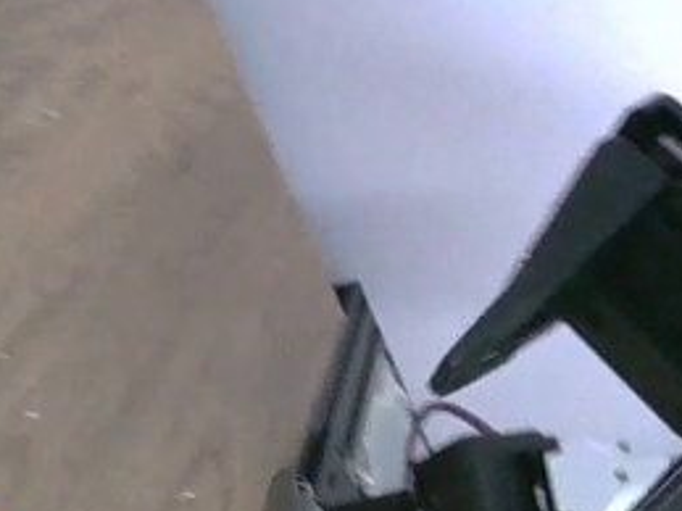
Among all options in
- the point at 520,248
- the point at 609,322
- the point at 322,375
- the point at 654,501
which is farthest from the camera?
the point at 520,248

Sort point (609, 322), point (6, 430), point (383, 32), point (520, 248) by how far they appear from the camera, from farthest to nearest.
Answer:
1. point (520, 248)
2. point (383, 32)
3. point (6, 430)
4. point (609, 322)

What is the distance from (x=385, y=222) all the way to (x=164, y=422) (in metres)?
0.394

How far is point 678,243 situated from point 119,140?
35.5cm

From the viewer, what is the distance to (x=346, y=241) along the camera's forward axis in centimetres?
87.6

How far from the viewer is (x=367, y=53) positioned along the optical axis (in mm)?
808

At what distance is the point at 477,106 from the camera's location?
817 millimetres

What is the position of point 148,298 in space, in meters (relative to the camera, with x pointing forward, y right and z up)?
(0.534, -0.100, -0.023)

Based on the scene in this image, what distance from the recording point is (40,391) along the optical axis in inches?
16.56

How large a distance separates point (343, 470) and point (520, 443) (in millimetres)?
174

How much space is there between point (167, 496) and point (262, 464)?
0.118 m

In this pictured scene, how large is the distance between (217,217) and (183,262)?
0.074m

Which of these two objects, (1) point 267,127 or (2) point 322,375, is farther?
(1) point 267,127

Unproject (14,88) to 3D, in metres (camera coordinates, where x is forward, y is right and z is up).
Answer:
(0.474, -0.152, 0.077)

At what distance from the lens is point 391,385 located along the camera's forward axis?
2.903 feet

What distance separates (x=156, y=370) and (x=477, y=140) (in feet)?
1.311

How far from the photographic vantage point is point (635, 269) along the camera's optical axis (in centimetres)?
29.5

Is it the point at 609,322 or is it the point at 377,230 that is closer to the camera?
the point at 609,322

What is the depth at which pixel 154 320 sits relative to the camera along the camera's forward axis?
534 millimetres

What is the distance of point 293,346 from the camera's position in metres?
0.712

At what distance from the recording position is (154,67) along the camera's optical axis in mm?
629

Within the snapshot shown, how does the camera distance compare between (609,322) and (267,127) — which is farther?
(267,127)

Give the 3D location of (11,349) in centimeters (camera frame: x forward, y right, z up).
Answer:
(41.0, -13.3, -3.8)
